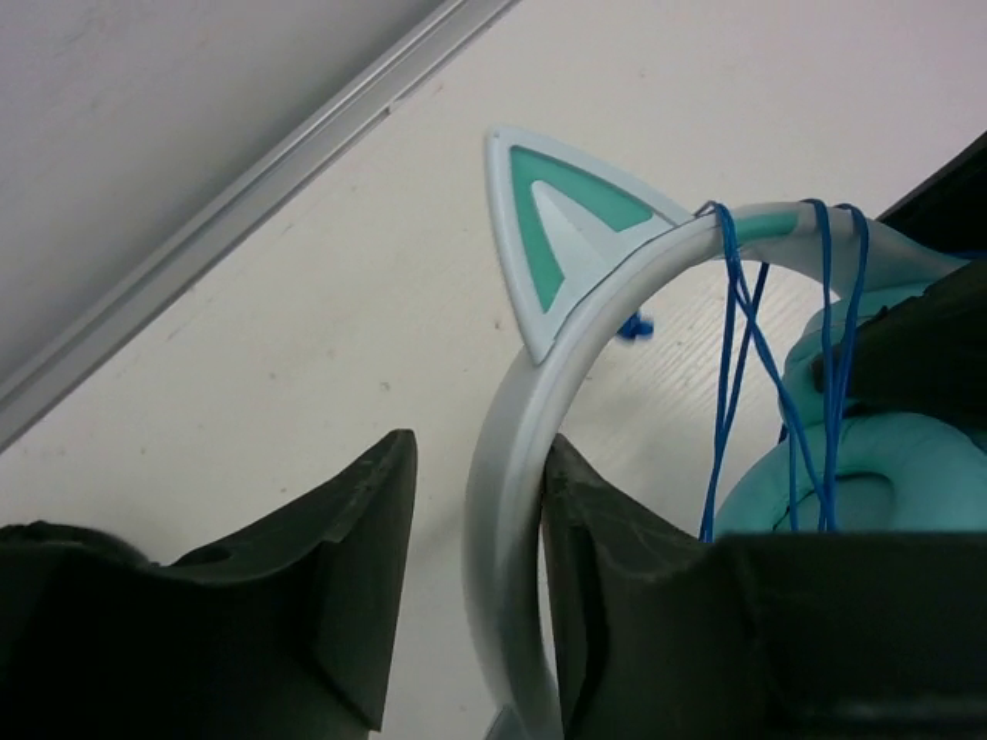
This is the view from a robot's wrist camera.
the raised rail distance from fingertips (millimeters) ... 396
end effector tip to the cat ear distance (millimeters) ... 55
fingertips → the pale headband (millimeters) ... 32
